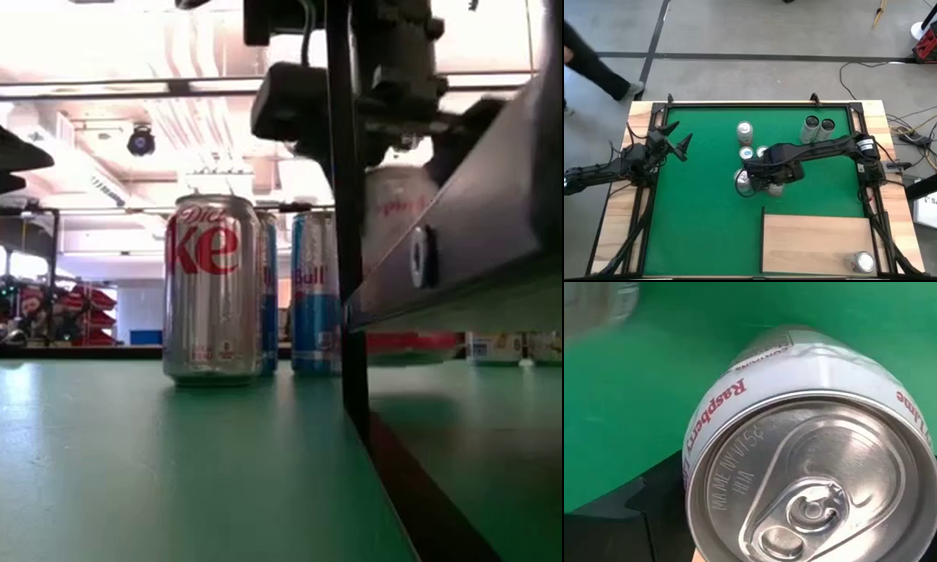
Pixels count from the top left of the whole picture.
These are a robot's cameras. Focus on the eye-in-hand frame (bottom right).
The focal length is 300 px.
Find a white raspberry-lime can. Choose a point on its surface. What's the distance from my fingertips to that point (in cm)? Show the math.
Where the fingertips would meet: pixel (807, 456), depth ≈ 10.9 cm
White raspberry-lime can: pixel (814, 476), depth ≈ 7.0 cm
Forward = object depth - fingertip depth = 7.0 - 10.9 = -3.9 cm
Right of the fingertips ≈ -0.2 cm
Down from the fingertips ≈ -0.2 cm
Straight-line distance = sqrt(forward^2 + right^2 + down^2) = sqrt((-3.9)^2 + (-0.2)^2 + (-0.2)^2) = 3.9 cm
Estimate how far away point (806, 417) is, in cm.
6.8
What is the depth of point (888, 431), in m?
0.070
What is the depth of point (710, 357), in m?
0.197
